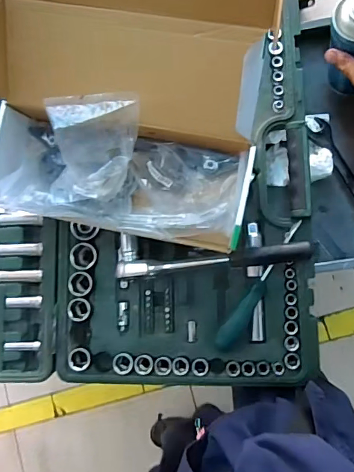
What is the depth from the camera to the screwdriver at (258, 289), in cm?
54.2
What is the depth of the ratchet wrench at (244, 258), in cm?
53.3
